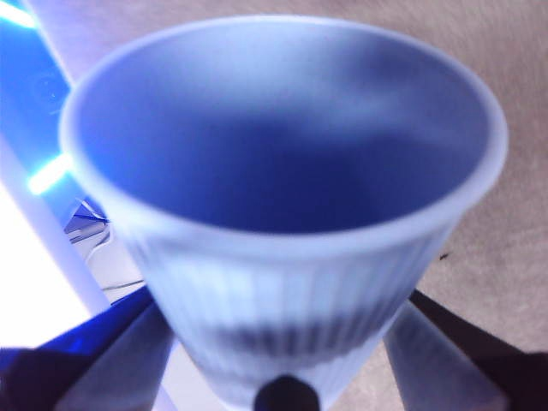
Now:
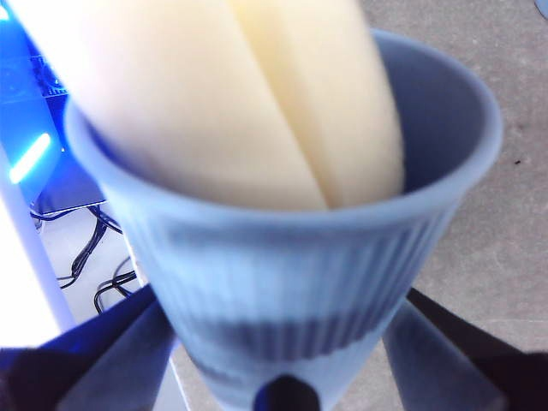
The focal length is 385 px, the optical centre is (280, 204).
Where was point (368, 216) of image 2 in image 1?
moved
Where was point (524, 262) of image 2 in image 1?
out of view
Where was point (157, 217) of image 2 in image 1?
moved
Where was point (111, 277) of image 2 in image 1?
hidden
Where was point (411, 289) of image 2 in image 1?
on the gripper
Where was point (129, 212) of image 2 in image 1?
moved
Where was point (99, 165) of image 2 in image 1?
moved
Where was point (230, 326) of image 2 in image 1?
moved
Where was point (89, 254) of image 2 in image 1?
hidden
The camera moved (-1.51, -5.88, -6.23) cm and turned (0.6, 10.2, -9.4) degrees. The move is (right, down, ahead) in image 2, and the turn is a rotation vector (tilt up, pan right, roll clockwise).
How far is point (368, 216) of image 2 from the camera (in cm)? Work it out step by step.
Same point in image 1: it moved, so can't triangulate
Estimated depth ≈ 6.3 cm
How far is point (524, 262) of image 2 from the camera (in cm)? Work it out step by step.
Same point in image 1: out of view, so can't triangulate
Estimated depth ≈ 29.8 cm
